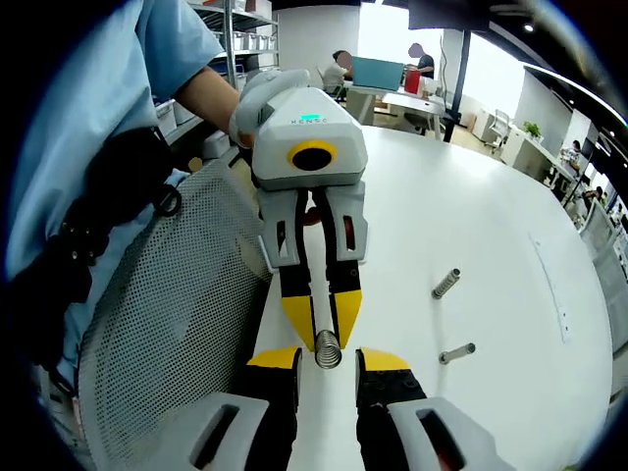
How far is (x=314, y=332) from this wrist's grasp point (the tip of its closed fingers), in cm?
2.4

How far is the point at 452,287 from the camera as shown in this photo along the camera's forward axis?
0.857ft

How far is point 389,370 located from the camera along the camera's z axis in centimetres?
7.9

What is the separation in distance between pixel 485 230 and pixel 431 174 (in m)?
0.200

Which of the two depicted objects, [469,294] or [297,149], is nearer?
[297,149]

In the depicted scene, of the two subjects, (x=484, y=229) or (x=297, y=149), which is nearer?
(x=297, y=149)

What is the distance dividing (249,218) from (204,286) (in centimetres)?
11.3

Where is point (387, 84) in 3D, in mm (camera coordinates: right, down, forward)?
(700, -1787, 1659)

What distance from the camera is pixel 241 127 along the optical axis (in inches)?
4.27

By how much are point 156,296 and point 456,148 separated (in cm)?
90.7

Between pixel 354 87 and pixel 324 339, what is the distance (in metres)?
2.460

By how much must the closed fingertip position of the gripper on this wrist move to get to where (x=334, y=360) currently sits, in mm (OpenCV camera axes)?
(4, 16, 5)

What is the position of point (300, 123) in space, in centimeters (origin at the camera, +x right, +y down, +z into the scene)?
(-1.1, -6.3, 9.0)

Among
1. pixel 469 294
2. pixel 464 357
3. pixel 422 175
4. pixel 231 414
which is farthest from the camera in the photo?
pixel 422 175

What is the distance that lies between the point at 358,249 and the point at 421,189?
34.4 cm

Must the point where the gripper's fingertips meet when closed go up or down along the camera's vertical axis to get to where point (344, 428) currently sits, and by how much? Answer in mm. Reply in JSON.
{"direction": "down", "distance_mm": 128}

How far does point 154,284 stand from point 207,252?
77 mm

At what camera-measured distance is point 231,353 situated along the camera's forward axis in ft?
0.735

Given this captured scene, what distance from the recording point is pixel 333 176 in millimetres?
134

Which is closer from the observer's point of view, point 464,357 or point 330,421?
point 330,421

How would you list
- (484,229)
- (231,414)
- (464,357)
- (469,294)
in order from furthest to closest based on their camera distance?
1. (484,229)
2. (469,294)
3. (464,357)
4. (231,414)

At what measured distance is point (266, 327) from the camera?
9.12 inches

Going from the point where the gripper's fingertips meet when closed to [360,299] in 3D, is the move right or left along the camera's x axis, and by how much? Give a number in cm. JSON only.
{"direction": "right", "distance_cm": 2.4}

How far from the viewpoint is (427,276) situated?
0.901 ft

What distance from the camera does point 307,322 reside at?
5.66 inches

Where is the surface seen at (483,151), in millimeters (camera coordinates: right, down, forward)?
(2778, -1692, 2505)

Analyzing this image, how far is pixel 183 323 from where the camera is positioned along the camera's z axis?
18.2 centimetres
